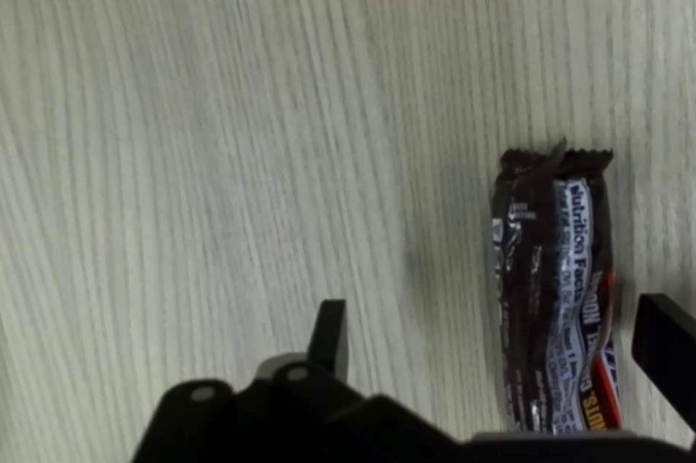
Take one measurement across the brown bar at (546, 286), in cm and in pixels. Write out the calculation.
True span ≈ 3.3 cm
Endpoints: (497, 288), (611, 285)
Span in pixels = √((611 - 497)² + (288 - 285)²) = 114 px
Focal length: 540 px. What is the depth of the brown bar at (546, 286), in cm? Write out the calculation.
Distance = focal length · true span / span in pixels = 540 · 3.3 / 114 = 15.6 cm
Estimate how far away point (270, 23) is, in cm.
18.5
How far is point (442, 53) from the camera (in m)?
0.17
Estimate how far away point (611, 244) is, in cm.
15.6
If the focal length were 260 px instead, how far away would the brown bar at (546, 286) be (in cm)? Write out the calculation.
Distance = focal length · true span / span in pixels = 260 · 3.3 / 114 = 7.5 cm
